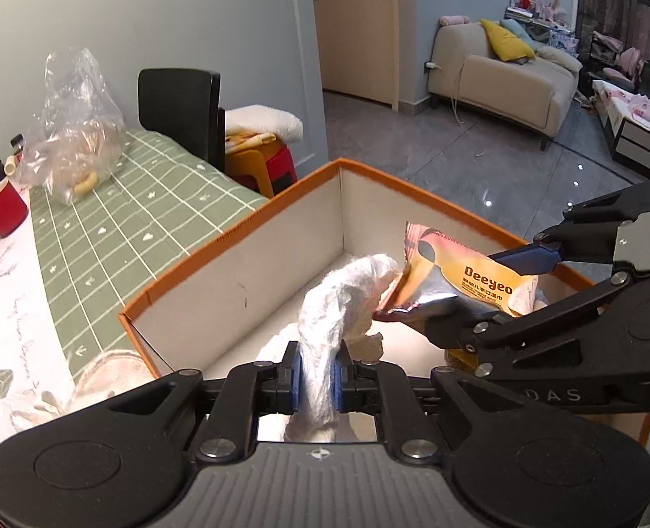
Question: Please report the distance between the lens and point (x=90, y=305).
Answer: Depth: 0.340 m.

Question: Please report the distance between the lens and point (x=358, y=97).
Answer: Depth: 2.523 m.

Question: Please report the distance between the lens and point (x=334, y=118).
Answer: Depth: 2.249 m.

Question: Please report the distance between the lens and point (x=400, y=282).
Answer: Depth: 0.168 m.

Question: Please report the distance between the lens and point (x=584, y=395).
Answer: Depth: 0.072 m.

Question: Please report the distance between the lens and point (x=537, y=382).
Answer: Depth: 0.085 m.

